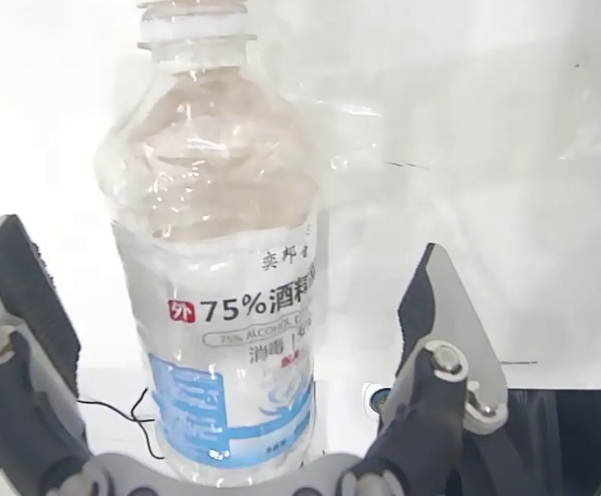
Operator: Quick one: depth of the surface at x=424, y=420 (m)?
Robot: 0.081 metres
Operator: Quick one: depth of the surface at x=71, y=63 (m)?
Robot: 0.128 metres
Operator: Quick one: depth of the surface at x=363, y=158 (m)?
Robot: 0.152 metres
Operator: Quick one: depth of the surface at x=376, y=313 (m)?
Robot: 0.191 metres
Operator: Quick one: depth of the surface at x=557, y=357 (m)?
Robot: 0.204 metres
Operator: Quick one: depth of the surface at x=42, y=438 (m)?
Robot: 0.065 metres
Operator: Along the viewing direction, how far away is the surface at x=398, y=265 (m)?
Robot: 0.177 metres
